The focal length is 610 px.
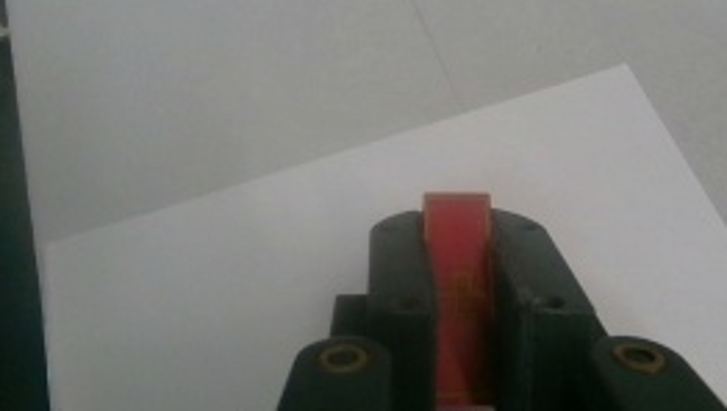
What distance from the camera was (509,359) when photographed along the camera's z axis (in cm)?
8.0

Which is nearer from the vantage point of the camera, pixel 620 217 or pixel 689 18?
pixel 620 217

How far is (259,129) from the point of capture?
0.153 m

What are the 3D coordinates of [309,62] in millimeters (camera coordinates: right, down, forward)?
(-14, -37, 160)

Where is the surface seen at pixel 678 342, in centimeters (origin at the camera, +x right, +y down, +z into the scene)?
(6.7, 2.9, 12.3)

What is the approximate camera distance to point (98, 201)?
147 millimetres

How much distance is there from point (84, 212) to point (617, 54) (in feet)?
0.454

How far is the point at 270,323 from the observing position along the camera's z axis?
0.433 ft

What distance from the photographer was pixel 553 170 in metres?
0.142

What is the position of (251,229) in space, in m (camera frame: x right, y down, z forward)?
(-0.026, 0.006, 0.142)

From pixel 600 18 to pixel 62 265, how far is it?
148mm

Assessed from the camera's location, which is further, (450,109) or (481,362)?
(450,109)

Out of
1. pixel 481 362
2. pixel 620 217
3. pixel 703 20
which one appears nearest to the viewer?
pixel 481 362

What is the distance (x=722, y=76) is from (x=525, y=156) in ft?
0.185

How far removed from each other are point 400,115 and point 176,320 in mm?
72

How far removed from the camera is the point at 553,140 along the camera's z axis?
145 mm

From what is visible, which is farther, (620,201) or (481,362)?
(620,201)

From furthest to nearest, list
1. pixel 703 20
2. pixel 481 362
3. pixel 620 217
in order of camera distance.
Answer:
pixel 703 20 → pixel 620 217 → pixel 481 362

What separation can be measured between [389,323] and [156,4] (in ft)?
0.434

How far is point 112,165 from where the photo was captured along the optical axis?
0.151m

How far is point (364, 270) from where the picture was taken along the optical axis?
13.5cm

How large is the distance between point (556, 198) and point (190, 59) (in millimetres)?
101

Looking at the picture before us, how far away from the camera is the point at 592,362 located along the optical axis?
6.8 centimetres
